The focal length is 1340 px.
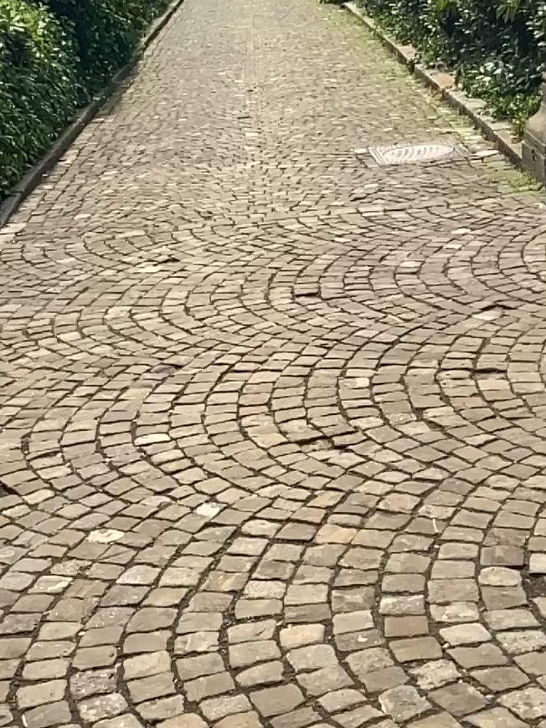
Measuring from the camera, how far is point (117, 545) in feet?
11.2

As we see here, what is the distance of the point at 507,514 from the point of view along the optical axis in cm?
333

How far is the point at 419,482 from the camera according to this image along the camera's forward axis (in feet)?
11.7

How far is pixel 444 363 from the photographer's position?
175 inches

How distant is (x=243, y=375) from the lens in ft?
15.0

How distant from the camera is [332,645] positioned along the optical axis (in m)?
2.81
